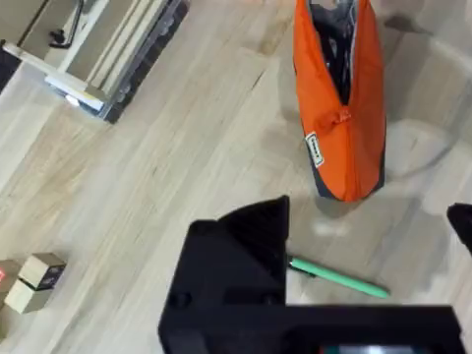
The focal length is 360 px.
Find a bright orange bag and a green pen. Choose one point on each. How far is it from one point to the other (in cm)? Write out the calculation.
Bright orange bag: at (338, 67), depth ~ 41.0 cm
Green pen: at (299, 265), depth ~ 41.5 cm
Difference in the image plane ~ 23.2 cm
Depth difference = 41.5 - 41.0 = 0.5 cm
Straight-line distance = sqrt(difference in the image plane**2 + depth difference**2) = sqrt(23.2**2 + 0.5**2) = 23.2 cm
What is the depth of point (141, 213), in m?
0.453
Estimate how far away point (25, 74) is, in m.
0.506
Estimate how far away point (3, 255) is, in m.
0.465
